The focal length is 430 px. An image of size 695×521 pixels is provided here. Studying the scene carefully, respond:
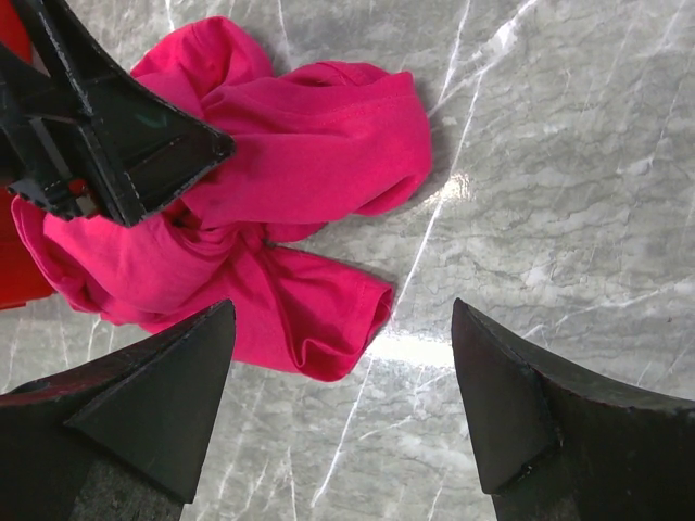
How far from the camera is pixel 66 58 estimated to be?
161 mm

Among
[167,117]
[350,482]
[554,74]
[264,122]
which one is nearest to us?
[167,117]

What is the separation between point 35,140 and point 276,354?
186 mm

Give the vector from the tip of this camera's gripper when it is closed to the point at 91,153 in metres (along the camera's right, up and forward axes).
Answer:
(-0.105, 0.062, 0.028)

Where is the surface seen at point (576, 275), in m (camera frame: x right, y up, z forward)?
(0.124, -0.009, 0.238)

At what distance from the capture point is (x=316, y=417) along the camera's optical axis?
1.054ft

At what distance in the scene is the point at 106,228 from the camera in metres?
0.309

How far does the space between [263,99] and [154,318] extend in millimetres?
198

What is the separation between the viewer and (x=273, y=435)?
34.1 centimetres

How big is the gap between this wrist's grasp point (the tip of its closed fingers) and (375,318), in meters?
0.141

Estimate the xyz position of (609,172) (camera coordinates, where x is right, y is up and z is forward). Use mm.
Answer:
(136, 46, 227)

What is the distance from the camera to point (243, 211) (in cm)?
26.3

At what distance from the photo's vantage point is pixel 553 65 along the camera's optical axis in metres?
0.235

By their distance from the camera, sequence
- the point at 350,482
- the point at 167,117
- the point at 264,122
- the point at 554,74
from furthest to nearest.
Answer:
1. the point at 350,482
2. the point at 264,122
3. the point at 554,74
4. the point at 167,117

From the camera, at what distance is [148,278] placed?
0.297m

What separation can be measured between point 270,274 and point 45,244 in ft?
0.616

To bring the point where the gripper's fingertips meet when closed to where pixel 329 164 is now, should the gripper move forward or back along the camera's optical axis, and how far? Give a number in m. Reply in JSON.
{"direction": "forward", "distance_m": 0.094}

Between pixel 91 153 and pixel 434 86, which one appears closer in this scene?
pixel 91 153

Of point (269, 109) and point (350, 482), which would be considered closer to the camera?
point (269, 109)

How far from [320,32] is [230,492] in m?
0.376

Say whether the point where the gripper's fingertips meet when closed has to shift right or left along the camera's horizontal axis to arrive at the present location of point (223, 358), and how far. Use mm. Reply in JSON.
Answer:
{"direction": "left", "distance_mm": 37}

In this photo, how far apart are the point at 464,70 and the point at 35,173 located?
0.231 meters

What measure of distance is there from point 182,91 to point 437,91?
17.1 centimetres

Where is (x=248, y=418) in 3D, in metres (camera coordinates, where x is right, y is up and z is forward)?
(-0.089, -0.132, 0.351)

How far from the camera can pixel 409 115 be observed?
0.244m

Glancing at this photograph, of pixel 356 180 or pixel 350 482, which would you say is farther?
pixel 350 482

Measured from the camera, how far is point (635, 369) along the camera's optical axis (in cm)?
22.8
